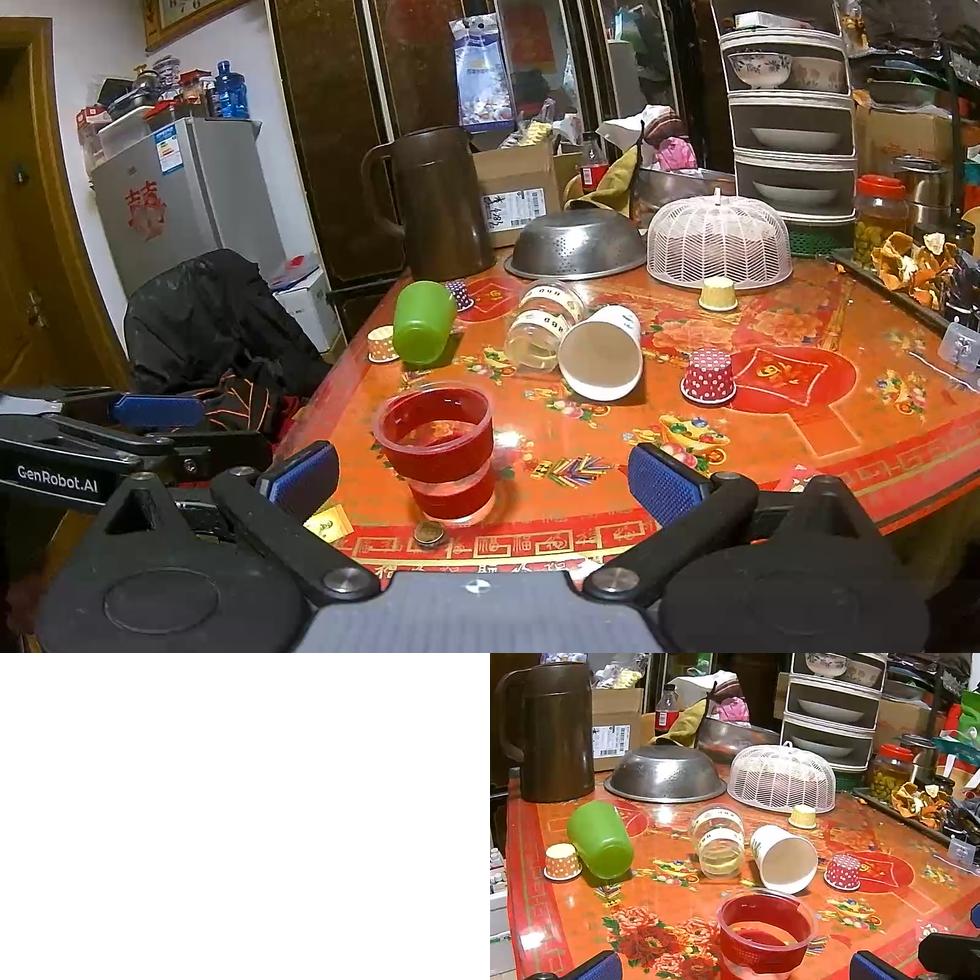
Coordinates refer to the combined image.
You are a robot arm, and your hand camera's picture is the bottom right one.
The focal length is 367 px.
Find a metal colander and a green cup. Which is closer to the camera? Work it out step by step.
Metal colander: pixel (666, 775), depth ≈ 67.0 cm
Green cup: pixel (600, 839), depth ≈ 38.9 cm
Comparison: 38.9 < 67.0
Answer: green cup
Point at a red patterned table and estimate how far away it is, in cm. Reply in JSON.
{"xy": [907, 915], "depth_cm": 42.9}
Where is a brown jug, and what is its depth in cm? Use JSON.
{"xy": [556, 733], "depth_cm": 57.1}
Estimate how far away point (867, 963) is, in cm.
12.5
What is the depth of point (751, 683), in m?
1.505
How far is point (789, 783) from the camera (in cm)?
65.2
